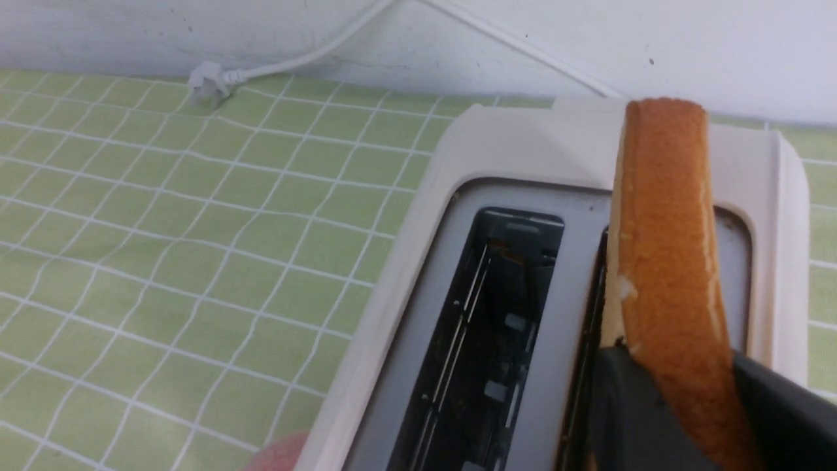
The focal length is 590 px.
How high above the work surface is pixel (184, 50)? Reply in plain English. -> Relative to the work surface, the height of pixel (184, 50) is 0.032 m.
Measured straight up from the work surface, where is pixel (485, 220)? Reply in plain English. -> Relative to the work surface, the height of pixel (485, 220) is 0.169 m.
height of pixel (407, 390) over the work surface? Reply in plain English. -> Pixel (407, 390) is 0.170 m above the work surface.
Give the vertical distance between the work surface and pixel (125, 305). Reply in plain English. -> Pixel (125, 305) is 0.000 m above the work surface.
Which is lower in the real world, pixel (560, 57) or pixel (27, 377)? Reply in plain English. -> The one that's lower is pixel (27, 377).
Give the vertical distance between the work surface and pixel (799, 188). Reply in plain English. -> Measured up from the work surface, pixel (799, 188) is at 0.168 m.
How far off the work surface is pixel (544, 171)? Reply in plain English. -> Measured up from the work surface, pixel (544, 171) is at 0.174 m.
